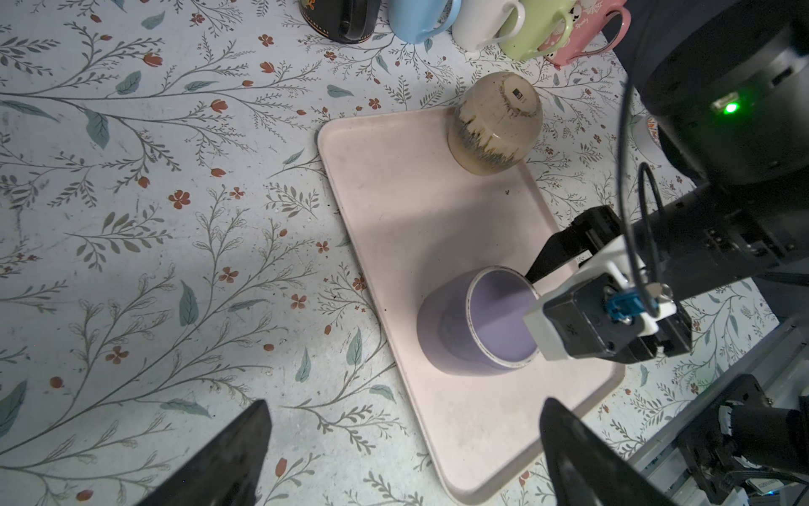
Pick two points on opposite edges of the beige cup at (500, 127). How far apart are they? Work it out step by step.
Real size ≈ 9.4 cm
Edges: (461, 101), (532, 148)
Size in the image = √((532 - 461)² + (148 - 101)²) = 85 px
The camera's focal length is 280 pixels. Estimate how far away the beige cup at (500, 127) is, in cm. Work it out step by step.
Distance from the camera = focal length · real size / size in the image = 280 · 9.4 / 85 = 31.0 cm
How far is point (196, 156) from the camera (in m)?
0.271
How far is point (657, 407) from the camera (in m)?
0.353
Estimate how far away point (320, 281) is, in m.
0.271
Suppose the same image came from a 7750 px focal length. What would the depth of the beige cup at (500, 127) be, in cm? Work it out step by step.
Distance from the camera = focal length · real size / size in the image = 7750 · 9.4 / 85 = 857.1 cm
